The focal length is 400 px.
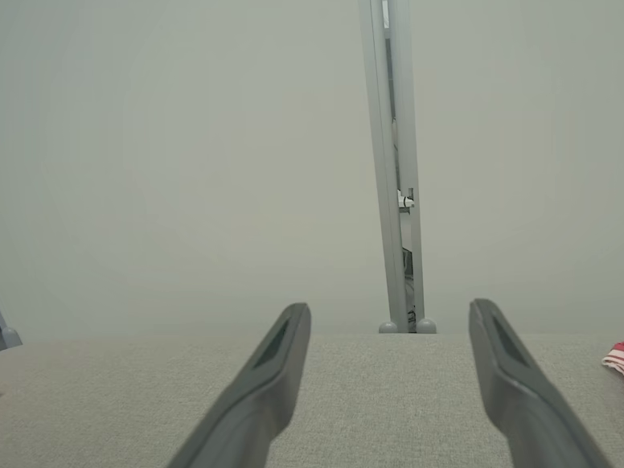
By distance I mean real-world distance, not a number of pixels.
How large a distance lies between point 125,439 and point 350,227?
49.1cm

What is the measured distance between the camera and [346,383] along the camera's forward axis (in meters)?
0.37

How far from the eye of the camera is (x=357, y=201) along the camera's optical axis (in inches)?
28.49

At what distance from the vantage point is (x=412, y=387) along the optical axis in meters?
0.34

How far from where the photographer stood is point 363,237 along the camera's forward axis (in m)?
0.74

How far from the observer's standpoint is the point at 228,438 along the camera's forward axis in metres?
0.07

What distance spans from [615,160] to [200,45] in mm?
710

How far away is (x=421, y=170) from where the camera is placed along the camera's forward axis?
68.0 centimetres

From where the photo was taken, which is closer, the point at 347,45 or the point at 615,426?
the point at 615,426

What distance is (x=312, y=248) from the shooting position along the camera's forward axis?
770mm

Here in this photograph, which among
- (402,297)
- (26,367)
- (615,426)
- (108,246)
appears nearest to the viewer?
(615,426)

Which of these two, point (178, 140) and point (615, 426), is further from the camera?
point (178, 140)

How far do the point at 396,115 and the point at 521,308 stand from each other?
0.41 m

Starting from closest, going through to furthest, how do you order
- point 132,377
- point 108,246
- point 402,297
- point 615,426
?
point 615,426, point 132,377, point 402,297, point 108,246

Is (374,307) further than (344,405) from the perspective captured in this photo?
Yes

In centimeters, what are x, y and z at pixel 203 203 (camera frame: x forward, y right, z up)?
(81.6, -20.2, 5.5)

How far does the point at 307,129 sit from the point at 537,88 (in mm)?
381

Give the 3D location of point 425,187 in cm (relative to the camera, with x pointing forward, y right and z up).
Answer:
(68.4, 19.9, 8.3)

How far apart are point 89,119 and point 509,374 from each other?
0.92 meters

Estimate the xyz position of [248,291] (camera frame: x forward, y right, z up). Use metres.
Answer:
(0.835, -0.126, -0.118)

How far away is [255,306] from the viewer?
84.0cm

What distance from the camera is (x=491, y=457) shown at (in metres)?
0.24

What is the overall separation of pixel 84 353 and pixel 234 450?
579 mm
